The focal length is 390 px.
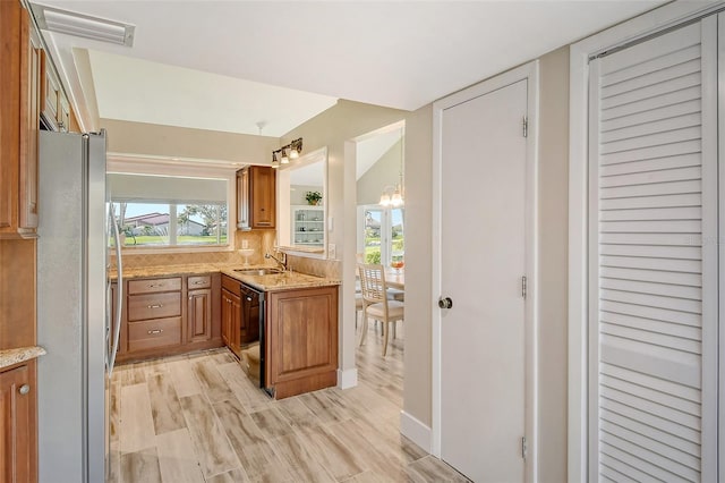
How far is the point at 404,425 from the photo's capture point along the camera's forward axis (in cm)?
262

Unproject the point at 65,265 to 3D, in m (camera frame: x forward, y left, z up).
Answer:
(1.65, 1.27, -0.10)

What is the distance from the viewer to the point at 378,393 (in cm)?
329

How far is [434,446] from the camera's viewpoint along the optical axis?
239cm

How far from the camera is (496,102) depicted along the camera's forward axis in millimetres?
1996

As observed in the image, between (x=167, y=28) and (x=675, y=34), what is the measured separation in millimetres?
1873

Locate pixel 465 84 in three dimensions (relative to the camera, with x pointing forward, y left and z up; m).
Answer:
(2.11, -0.56, 0.86)

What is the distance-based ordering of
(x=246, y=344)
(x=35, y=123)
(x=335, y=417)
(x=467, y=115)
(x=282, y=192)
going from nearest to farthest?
(x=35, y=123)
(x=467, y=115)
(x=335, y=417)
(x=246, y=344)
(x=282, y=192)

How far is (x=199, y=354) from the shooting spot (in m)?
4.32

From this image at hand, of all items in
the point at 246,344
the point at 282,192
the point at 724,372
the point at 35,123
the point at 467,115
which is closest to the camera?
the point at 724,372

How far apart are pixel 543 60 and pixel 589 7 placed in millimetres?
385

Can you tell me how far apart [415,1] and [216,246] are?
434 cm

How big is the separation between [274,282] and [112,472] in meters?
1.65

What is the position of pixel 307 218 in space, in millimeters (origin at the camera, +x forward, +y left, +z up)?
(6805, 967, 409)

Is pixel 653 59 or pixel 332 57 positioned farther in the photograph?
pixel 332 57

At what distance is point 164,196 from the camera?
4883 millimetres

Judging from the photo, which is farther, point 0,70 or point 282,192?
point 282,192

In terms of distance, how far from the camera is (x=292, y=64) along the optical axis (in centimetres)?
185

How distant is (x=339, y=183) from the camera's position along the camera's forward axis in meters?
3.46

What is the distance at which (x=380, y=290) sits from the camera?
432 centimetres

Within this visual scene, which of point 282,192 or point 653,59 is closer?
point 653,59

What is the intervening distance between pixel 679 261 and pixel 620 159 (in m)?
0.43

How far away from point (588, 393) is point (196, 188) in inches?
189
